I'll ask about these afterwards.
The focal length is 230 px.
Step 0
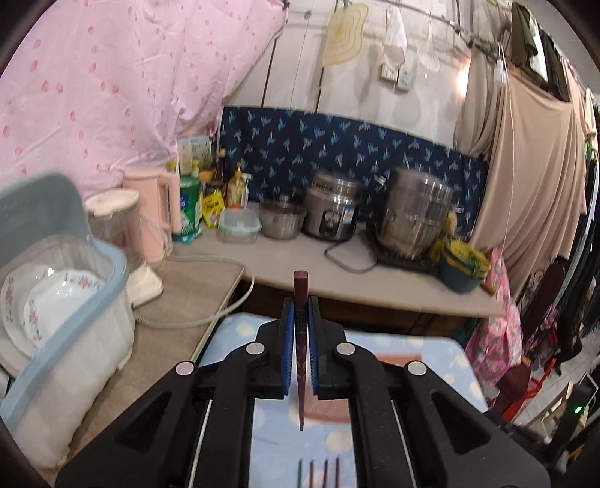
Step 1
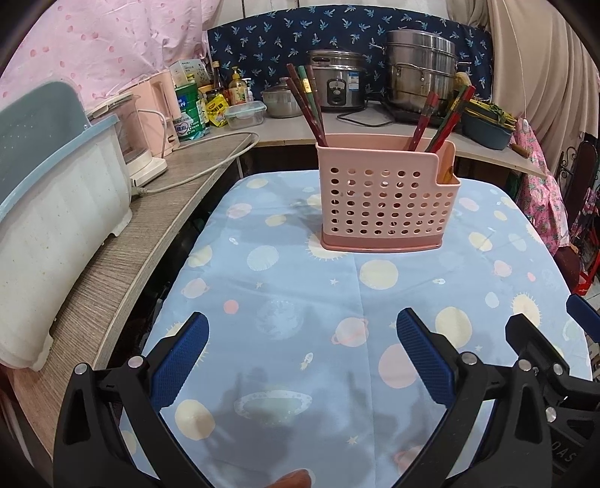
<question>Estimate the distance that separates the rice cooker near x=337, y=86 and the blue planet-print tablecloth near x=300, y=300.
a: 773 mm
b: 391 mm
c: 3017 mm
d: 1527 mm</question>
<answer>a</answer>
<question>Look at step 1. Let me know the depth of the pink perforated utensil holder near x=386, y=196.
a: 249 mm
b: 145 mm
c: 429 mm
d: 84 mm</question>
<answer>a</answer>
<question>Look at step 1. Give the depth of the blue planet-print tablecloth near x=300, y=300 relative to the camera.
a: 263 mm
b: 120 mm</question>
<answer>a</answer>
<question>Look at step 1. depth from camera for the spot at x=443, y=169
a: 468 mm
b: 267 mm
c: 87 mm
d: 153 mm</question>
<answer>b</answer>
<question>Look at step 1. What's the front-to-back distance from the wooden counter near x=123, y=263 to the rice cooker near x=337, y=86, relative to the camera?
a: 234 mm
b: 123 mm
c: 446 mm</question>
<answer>c</answer>
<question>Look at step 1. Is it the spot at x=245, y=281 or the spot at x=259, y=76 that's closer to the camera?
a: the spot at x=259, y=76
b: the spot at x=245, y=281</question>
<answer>b</answer>
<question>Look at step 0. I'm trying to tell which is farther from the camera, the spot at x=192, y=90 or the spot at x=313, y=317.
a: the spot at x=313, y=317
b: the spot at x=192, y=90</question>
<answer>b</answer>
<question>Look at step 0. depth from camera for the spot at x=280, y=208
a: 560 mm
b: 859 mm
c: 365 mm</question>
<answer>b</answer>
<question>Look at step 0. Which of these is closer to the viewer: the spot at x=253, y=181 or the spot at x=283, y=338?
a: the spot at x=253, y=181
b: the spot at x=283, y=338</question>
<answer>b</answer>
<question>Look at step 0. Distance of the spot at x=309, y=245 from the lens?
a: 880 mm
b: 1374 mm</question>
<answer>a</answer>
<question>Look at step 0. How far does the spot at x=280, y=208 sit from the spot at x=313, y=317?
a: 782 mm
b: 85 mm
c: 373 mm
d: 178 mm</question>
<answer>a</answer>
